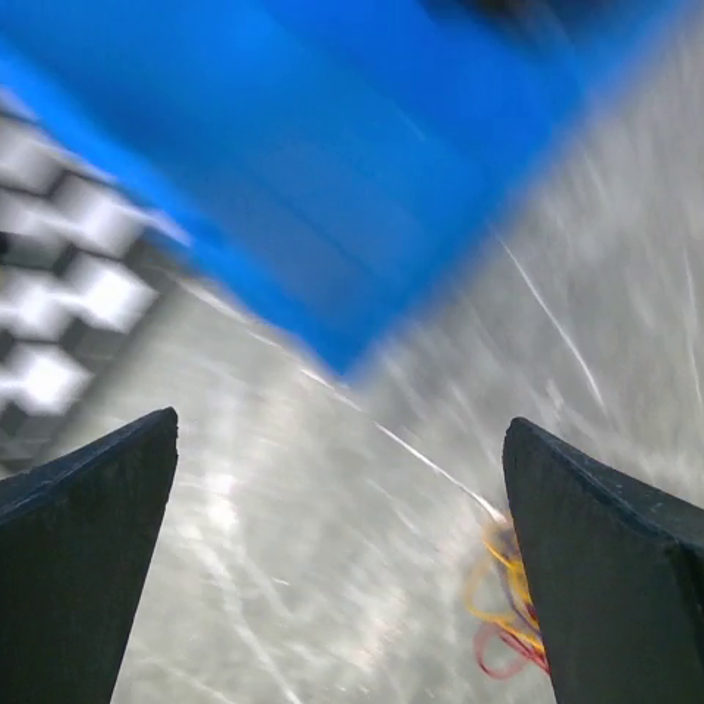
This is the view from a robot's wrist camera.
### Move the chessboard @ column 6, row 360, not the camera: which way, horizontally, gets it centred in the image?
right

### If the blue bin @ column 336, row 147 were picked up and set down at the chessboard @ column 6, row 360, which way would it have moved across the image: left or right?
left

### Would the gripper's fingertips pass the blue bin @ column 336, row 147 on a forward move of 0.3 meters? (yes/no)
yes

### For the blue bin @ column 336, row 147 to reach the chessboard @ column 6, row 360, which vertical direction in the image does it need to move?
down

### Moving 0.3 meters along the pointing direction, do the gripper's fingertips overshoot the chessboard @ column 6, row 360? (yes/no)
yes

